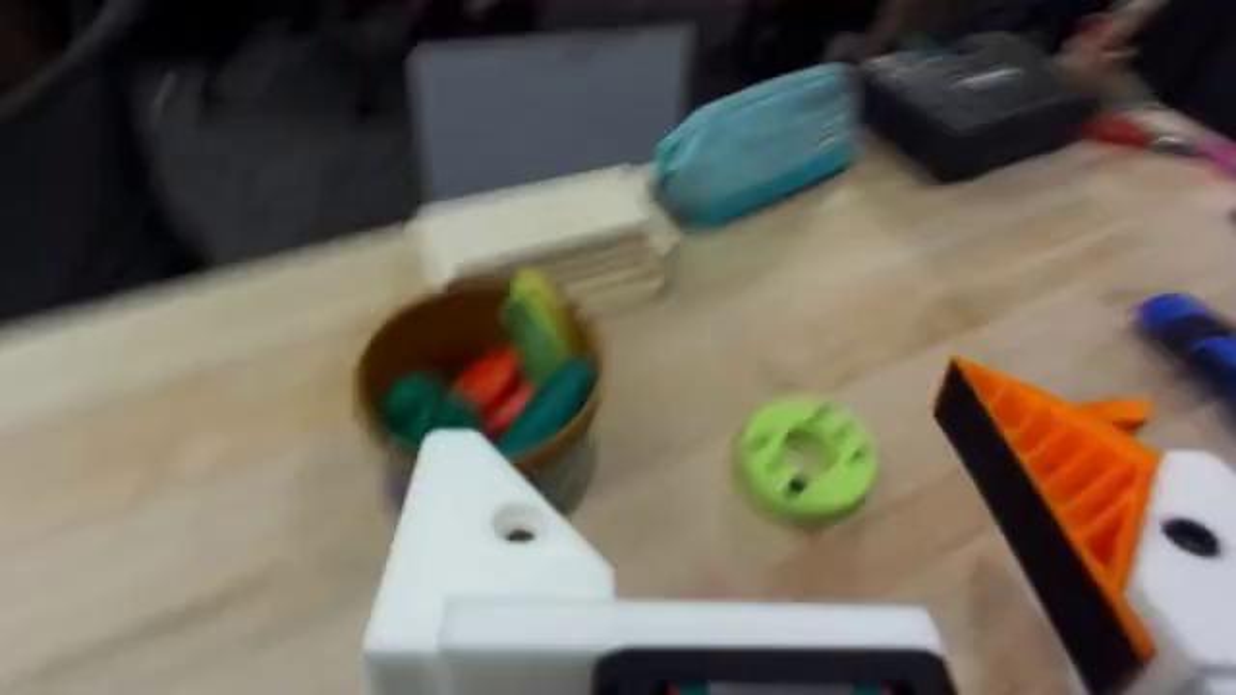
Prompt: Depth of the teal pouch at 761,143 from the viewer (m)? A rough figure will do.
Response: 0.64

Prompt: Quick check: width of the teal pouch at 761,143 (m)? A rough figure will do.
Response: 0.11

